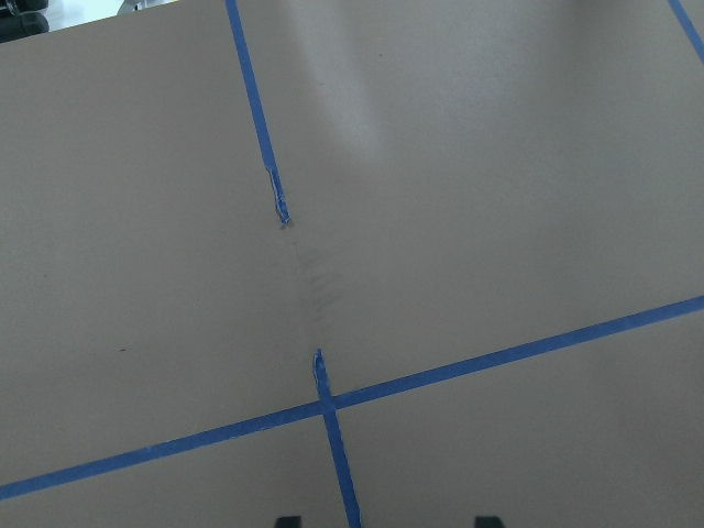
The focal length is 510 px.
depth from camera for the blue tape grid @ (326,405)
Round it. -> 38 centimeters from the camera.
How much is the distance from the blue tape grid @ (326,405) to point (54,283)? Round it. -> About 24 centimeters apart.
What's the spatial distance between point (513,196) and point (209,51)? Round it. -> It comes to 31 centimeters.
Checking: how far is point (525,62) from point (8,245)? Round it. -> Roughly 48 centimeters in a straight line.
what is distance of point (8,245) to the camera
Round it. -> It's 43 centimeters away.
